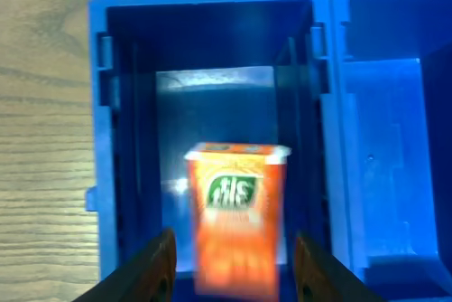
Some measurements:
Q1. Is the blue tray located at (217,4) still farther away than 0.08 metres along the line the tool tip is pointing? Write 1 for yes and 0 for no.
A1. 0

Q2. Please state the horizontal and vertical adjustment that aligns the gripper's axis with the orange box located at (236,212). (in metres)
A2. right 0.001 metres, down 0.022 metres

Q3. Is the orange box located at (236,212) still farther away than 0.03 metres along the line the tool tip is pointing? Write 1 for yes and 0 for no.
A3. 1

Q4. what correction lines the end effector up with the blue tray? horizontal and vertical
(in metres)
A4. left 0.009 metres, up 0.071 metres

